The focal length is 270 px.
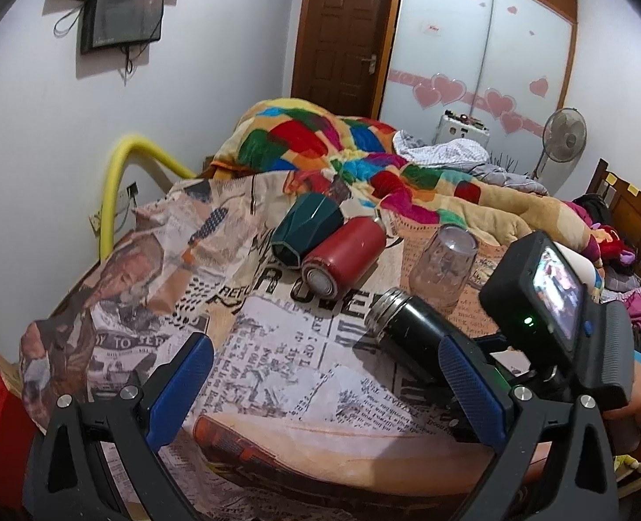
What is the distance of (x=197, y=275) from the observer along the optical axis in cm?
43.6

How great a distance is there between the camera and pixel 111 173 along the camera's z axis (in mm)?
832

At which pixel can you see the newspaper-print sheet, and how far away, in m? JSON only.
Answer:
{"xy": [282, 362], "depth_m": 0.245}

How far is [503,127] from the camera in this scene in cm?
158.8

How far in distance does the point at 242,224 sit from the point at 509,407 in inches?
22.98

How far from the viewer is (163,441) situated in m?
0.061

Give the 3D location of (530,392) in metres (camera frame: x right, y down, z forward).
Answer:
(0.068, 0.043, 0.060)

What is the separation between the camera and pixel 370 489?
16.2 centimetres

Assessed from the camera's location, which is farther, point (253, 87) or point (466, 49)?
point (253, 87)

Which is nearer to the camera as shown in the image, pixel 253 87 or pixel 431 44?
pixel 431 44

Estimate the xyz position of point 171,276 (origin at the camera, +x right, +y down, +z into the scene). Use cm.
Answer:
(-23.7, 2.6, 38.4)

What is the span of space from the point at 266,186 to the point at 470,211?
1.787 feet

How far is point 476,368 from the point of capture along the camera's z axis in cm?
8.0

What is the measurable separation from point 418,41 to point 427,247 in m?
2.043

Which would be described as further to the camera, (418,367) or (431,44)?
(431,44)

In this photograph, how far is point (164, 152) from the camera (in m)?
1.104

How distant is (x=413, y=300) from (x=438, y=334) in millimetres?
39

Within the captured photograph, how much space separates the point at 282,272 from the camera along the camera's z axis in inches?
13.03
